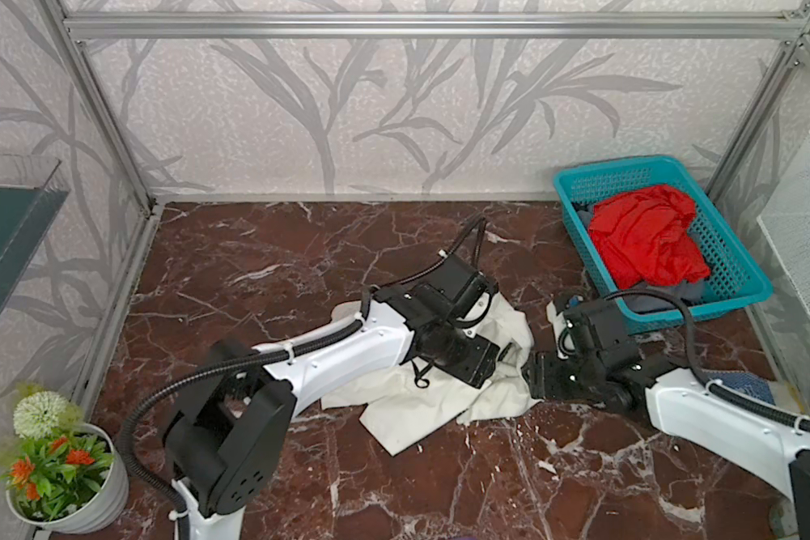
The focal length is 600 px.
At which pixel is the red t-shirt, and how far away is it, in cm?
(641, 238), 103.1 cm
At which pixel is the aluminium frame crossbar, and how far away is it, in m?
(746, 26), 0.974 m
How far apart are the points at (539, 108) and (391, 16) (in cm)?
33.8
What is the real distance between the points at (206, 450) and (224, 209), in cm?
80.7
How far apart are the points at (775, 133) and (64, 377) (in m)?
1.331
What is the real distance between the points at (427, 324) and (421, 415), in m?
0.318
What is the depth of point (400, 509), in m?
0.845
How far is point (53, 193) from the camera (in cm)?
76.6
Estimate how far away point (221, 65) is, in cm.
104.6
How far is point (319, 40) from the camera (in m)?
1.020
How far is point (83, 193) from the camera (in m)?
1.074
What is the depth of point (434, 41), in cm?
102.3
